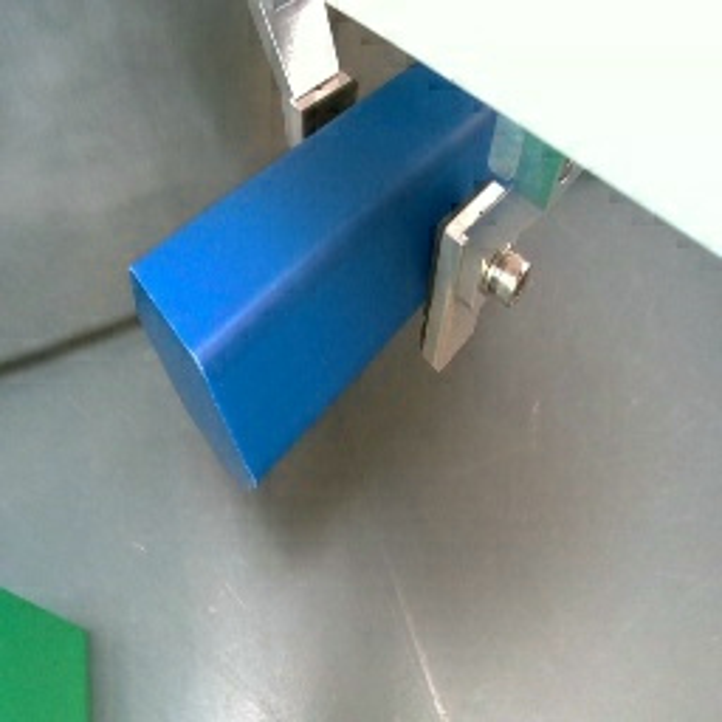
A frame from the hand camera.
camera range to the surface at column 246, row 424 - 10.7 centimetres
the surface at column 345, row 455 to the surface at column 435, row 91 dist - 10.2 centimetres
depth of the surface at column 554, row 370 - 19.0 centimetres
depth offset the surface at column 345, row 455 relative to the surface at column 435, row 91 - 2.7 centimetres
the surface at column 503, row 565 depth - 15.4 centimetres
line length the surface at column 610, row 633 to the surface at column 246, row 424 - 13.0 centimetres
the surface at column 204, row 351 camera distance - 9.4 centimetres
